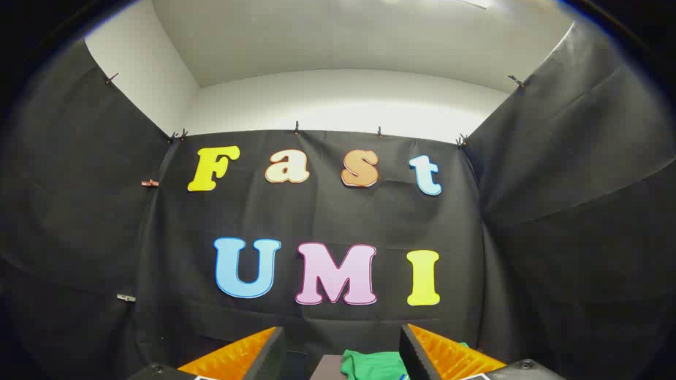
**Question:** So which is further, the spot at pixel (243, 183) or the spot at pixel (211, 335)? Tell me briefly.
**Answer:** That's the spot at pixel (243, 183).

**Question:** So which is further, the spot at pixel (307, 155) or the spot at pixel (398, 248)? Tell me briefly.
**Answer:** That's the spot at pixel (307, 155).

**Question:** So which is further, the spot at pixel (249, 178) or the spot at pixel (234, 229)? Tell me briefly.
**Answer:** That's the spot at pixel (249, 178).

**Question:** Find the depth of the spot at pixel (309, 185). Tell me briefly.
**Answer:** The spot at pixel (309, 185) sits about 1210 millimeters away.

